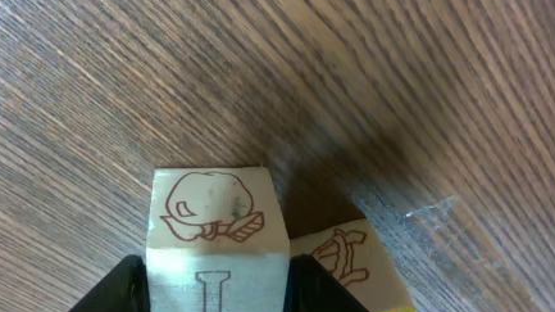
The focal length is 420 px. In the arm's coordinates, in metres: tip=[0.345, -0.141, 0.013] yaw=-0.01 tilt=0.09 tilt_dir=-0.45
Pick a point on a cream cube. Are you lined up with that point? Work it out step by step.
Cream cube: pixel (209, 206)
Spot straight below the gripper: (219, 277)
Offset right in the picture ≈ -0.002 m
Offset up in the picture ≈ 0.013 m
Picture right, in the arm's axes = (cos(yaw), sin(yaw)) = (cos(-0.01), sin(-0.01)) = (1.000, -0.010)
Picture up, in the arm's axes = (-sin(yaw), cos(yaw)) = (0.010, 1.000)
Move = offset right * picture right + offset up * picture up = -0.002 * (1.000, -0.010) + 0.013 * (0.010, 1.000) = (-0.002, 0.013) m
Target = tip + move = (0.345, -0.141) + (-0.002, 0.013) = (0.343, -0.128) m
Distance to move = sqrt((-0.002)^2 + 0.013^2) = 0.013 m
Lined up (within 0.02 m)? 0.013 < 0.02, so yes
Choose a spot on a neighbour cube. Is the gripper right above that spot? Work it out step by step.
Neighbour cube: pixel (356, 263)
Spot straight below the gripper: (219, 277)
Offset right in the picture ≈ 0.037 m
Offset up in the picture ≈ -0.009 m, ignoring height (the point only appears above the landing spot because of the viewpoint)
Picture right, in the arm's axes = (cos(yaw), sin(yaw)) = (cos(-0.01), sin(-0.01)) = (1.000, -0.010)
Picture up, in the arm's axes = (-sin(yaw), cos(yaw)) = (0.010, 1.000)
Move = offset right * picture right + offset up * picture up = 0.037 * (1.000, -0.010) + (-0.009) * (0.010, 1.000) = (0.037, -0.009) m
Target = tip + move = (0.345, -0.141) + (0.037, -0.009) = (0.382, -0.150) m
Distance to move = sqrt(0.037^2 + (-0.009)^2) = 0.038 m
Lined up (within 0.02 m)? 0.038 >= 0.02, so no
